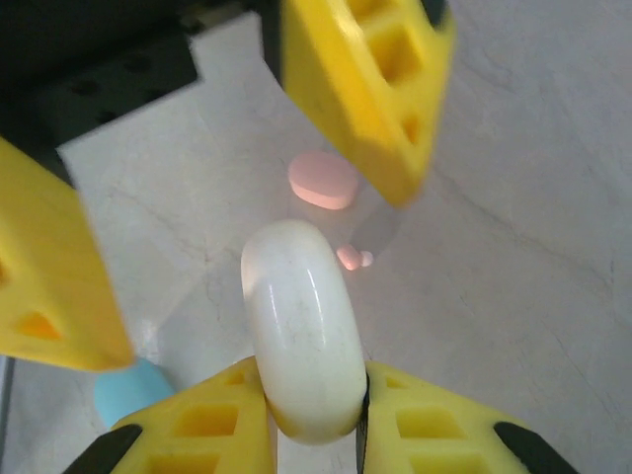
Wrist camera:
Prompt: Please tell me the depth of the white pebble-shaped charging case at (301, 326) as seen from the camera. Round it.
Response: Around 7cm

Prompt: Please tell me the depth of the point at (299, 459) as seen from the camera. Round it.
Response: Around 24cm

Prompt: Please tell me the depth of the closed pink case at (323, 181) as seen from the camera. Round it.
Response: Around 31cm

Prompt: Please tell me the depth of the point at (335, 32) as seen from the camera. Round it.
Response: Around 8cm

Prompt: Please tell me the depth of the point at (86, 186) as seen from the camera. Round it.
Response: Around 36cm

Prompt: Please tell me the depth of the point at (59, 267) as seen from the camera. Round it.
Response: Around 7cm

